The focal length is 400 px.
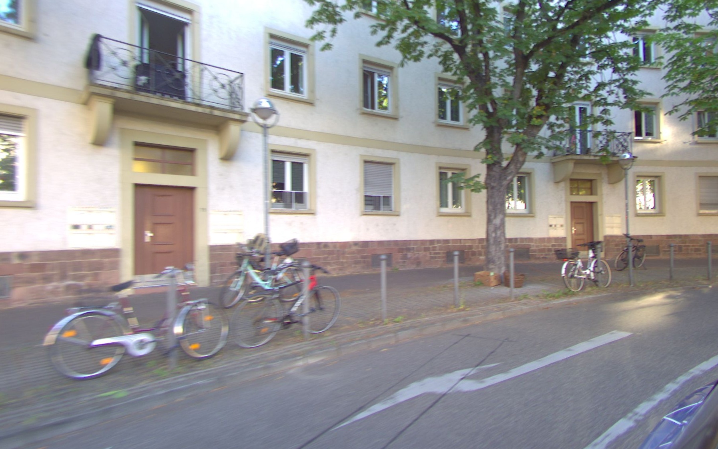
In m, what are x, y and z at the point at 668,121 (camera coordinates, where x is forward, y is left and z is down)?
(16.66, -13.00, -4.15)

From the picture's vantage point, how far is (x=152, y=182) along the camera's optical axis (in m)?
8.73

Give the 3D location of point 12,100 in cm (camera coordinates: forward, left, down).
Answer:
(718, 630, -218)

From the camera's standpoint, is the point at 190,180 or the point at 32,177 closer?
the point at 32,177

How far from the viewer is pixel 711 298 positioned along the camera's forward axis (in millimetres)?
8275

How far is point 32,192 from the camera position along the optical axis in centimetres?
736

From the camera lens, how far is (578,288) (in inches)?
354

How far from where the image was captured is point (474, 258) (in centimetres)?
1409

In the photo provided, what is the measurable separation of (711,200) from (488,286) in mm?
14319

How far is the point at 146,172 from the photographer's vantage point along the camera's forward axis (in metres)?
8.66

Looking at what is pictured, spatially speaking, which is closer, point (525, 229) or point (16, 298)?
point (16, 298)

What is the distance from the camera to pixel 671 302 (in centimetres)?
796

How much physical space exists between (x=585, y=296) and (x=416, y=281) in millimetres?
3766

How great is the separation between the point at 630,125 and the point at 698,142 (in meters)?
3.25

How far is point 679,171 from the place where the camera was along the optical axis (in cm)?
1673

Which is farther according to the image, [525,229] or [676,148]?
[676,148]

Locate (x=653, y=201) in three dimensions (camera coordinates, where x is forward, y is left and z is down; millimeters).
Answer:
(17169, -12714, -964)

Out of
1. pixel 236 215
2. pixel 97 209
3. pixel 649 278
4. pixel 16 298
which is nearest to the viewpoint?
pixel 16 298

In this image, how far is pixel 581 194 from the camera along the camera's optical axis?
15824mm

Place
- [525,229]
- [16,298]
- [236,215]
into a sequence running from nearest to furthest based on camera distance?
[16,298] → [236,215] → [525,229]

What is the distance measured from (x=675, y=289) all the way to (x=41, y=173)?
13879 millimetres

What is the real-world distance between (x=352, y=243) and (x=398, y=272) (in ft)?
5.41

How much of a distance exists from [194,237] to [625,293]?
395 inches
